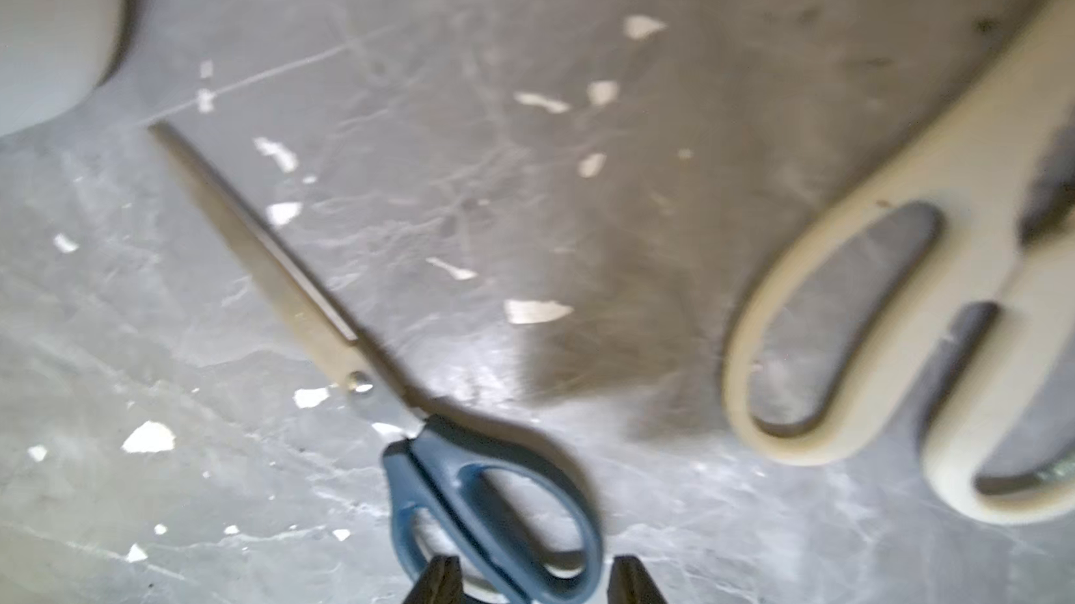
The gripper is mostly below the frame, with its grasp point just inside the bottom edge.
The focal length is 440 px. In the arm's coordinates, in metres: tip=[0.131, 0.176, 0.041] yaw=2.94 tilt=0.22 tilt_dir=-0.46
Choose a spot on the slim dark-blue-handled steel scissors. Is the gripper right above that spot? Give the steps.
Slim dark-blue-handled steel scissors: at (436, 459)
Going straight down, the gripper lands at: (551, 459)
Offset right in the image ≈ -0.034 m
Offset up in the image ≈ -0.002 m
Image right, in the arm's axes = (cos(yaw), sin(yaw)) = (cos(2.94), sin(2.94)) = (-0.980, 0.200)
Image up, in the arm's axes = (-sin(yaw), cos(yaw)) = (-0.200, -0.980)
Move = offset right * image right + offset up * image up = -0.034 * (-0.980, 0.200) + (-0.002) * (-0.200, -0.980) = (0.034, -0.005) m
New position = tip + move = (0.131, 0.176) + (0.034, -0.005) = (0.165, 0.171) m
Distance to move = sqrt(0.034^2 + (-0.005)^2) = 0.034 m
Lined up (within 0.02 m)? 0.034 >= 0.02, so no
